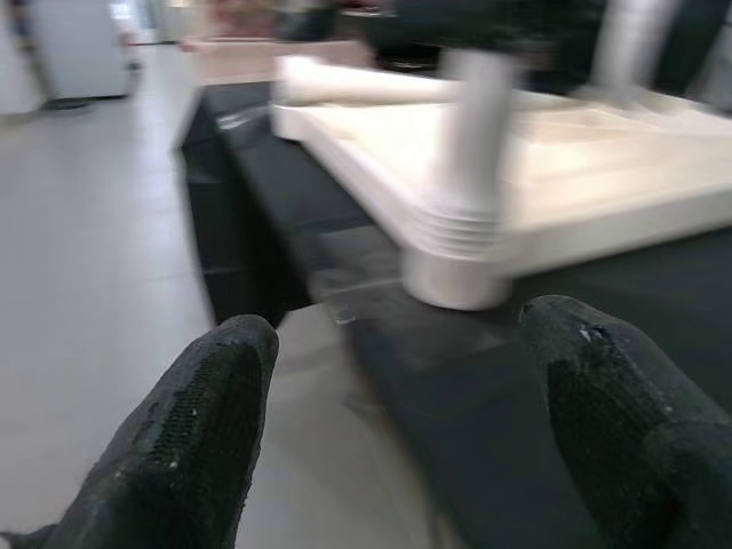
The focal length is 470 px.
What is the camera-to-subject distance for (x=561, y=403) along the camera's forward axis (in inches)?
3.15

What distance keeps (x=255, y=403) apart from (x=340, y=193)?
30.3 cm

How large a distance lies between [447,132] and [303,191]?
7.12 inches

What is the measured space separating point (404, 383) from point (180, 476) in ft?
0.543

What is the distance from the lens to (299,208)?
354mm

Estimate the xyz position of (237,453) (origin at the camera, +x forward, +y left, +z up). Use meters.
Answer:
(0.075, 0.021, -0.029)

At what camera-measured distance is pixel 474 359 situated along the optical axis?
0.751 feet

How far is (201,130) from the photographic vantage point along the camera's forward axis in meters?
0.711

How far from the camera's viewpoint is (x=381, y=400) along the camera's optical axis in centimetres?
21.5

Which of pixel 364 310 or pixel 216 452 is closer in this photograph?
pixel 216 452

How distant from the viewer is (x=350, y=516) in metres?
0.810

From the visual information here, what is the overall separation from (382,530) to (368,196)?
0.680 meters

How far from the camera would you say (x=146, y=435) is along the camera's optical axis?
63 mm

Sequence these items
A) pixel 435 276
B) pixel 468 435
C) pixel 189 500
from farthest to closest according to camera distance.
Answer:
1. pixel 435 276
2. pixel 468 435
3. pixel 189 500

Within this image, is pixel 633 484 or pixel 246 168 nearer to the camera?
pixel 633 484

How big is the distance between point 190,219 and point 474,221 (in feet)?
2.195

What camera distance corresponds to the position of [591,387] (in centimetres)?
7.3

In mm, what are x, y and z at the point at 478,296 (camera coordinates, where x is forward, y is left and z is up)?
(250, -60, -12)

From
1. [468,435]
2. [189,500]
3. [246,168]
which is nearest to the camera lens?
[189,500]

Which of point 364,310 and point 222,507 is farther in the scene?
point 364,310

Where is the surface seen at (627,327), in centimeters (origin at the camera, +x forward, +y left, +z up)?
(7.5, -4.3, -0.9)

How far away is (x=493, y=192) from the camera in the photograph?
0.725 ft
